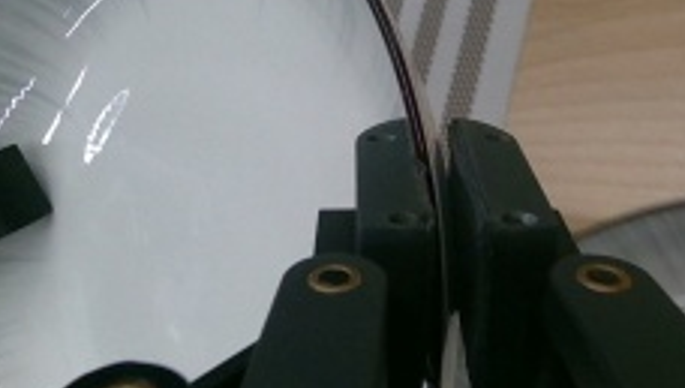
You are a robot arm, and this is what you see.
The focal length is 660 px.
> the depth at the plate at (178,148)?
That's 17.7 centimeters.
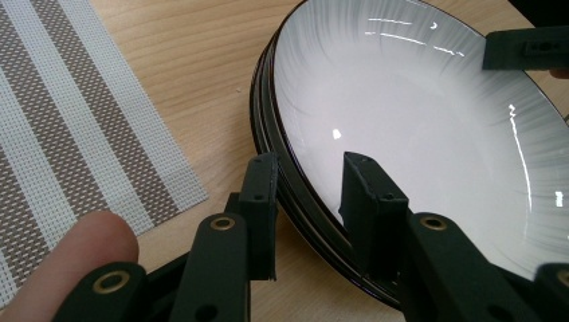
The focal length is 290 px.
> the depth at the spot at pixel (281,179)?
That's 9.4 centimeters.
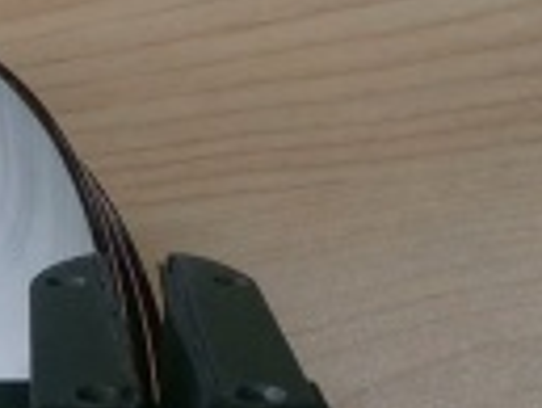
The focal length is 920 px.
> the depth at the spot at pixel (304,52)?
That's 18.0 centimeters.
